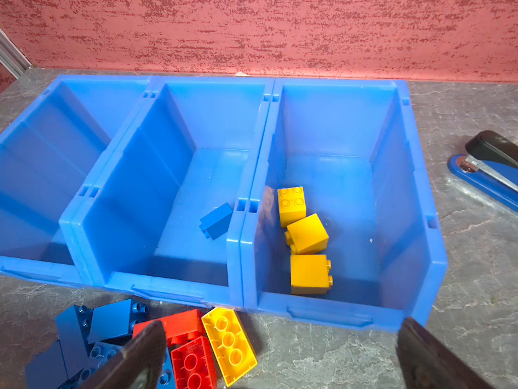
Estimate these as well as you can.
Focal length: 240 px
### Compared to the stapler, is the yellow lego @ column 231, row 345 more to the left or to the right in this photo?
Left

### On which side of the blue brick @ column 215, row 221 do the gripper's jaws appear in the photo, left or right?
Right

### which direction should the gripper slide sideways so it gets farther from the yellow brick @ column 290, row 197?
Left

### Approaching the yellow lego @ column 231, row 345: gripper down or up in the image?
Down

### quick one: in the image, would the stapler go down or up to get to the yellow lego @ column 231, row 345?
Down

